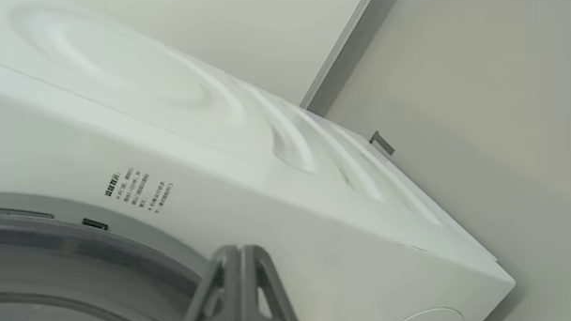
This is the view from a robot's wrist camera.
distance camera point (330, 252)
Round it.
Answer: 41 centimetres.
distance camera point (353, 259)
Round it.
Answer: 42 centimetres.
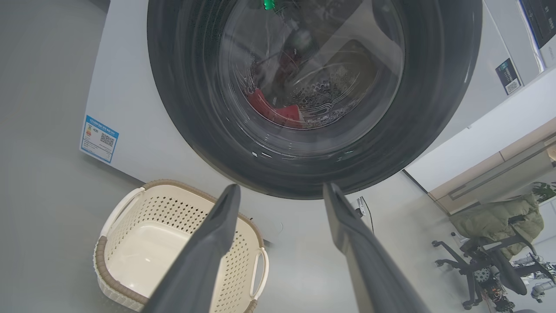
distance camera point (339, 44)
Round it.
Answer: 35 centimetres.
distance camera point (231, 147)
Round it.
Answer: 41 centimetres.
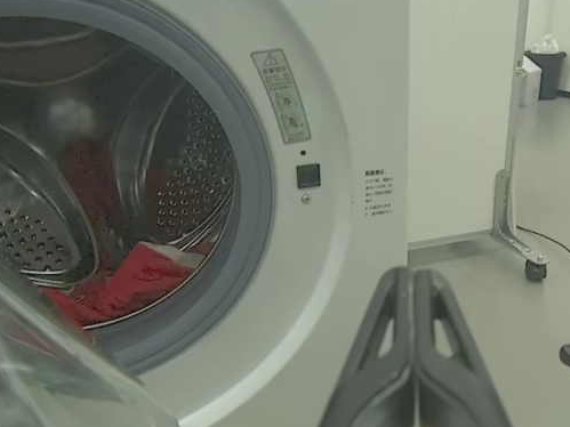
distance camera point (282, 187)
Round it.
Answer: 50 centimetres.
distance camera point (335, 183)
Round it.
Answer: 51 centimetres.
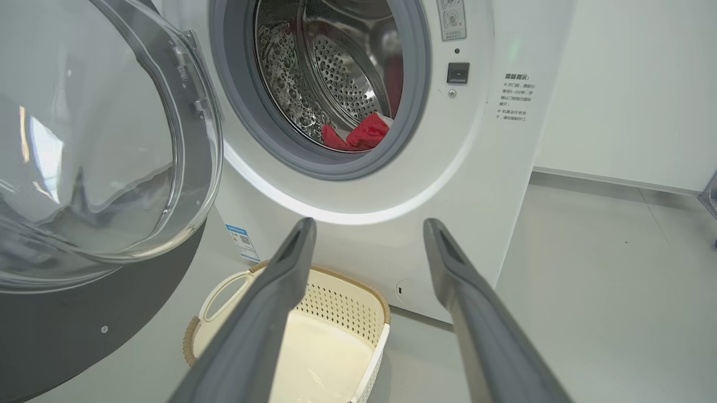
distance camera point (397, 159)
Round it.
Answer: 38 centimetres.
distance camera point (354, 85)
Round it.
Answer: 73 centimetres.
